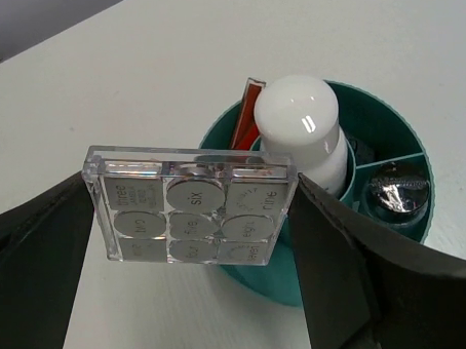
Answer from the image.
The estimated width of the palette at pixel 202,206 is 6.8 cm.
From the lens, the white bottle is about 17.0 cm away.
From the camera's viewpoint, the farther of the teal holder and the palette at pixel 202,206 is the teal holder.
